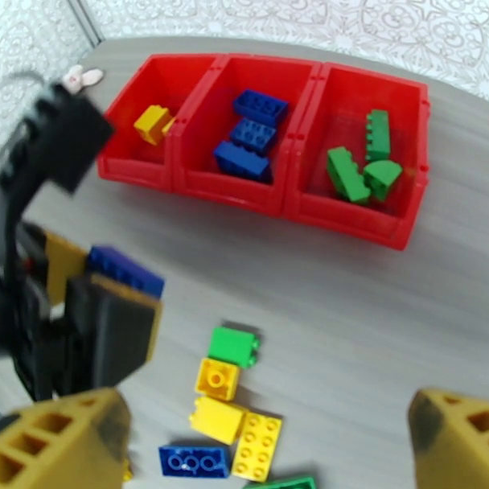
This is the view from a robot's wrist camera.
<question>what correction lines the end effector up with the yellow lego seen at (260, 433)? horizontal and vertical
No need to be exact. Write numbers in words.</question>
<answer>left: fourteen millimetres / down: one hundred eighty-one millimetres</answer>
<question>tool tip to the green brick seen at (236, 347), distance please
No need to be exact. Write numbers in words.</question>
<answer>two hundred six millimetres</answer>
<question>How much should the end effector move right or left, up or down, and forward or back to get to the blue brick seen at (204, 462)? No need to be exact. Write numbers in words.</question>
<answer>left: sixty-three millimetres / down: one hundred ninety-nine millimetres / forward: seventy-four millimetres</answer>
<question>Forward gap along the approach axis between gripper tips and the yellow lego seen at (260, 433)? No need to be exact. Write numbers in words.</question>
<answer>one hundred millimetres</answer>
